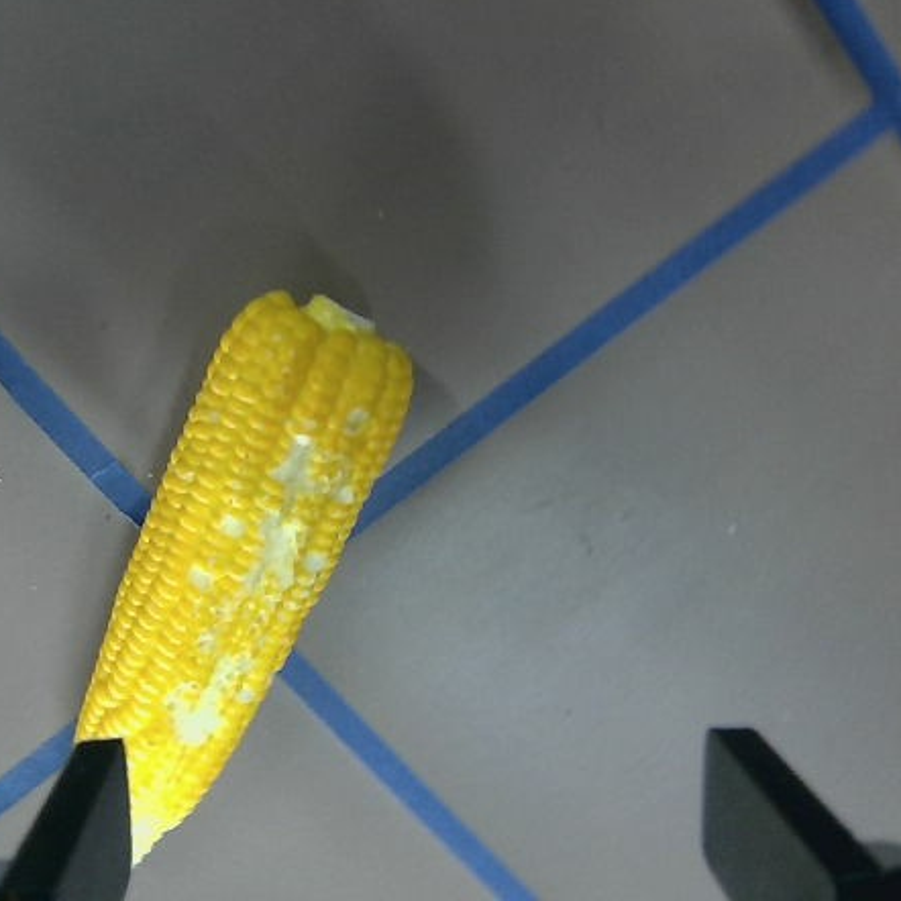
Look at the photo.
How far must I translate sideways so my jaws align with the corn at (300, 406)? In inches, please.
left by 0.8in
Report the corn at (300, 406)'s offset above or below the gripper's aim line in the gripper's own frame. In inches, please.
up by 2.0in
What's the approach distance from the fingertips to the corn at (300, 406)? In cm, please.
7.3cm
